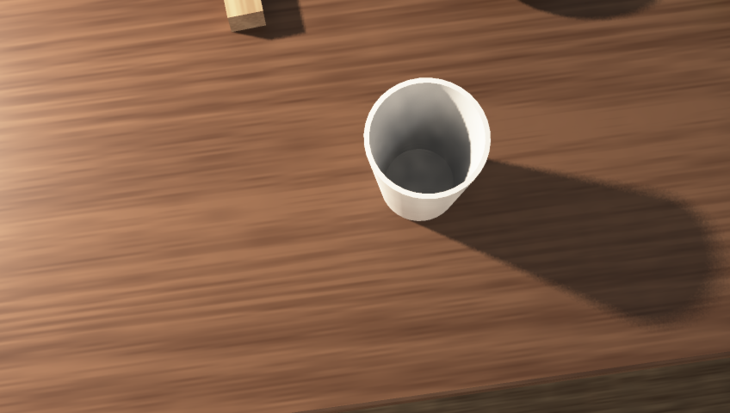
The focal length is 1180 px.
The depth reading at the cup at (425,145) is 763 mm.
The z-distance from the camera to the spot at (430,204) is 683 mm.
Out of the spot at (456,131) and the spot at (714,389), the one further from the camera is the spot at (714,389).
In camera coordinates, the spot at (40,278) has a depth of 752 mm.
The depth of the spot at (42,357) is 740 mm.
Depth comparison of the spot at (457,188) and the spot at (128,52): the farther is the spot at (128,52).
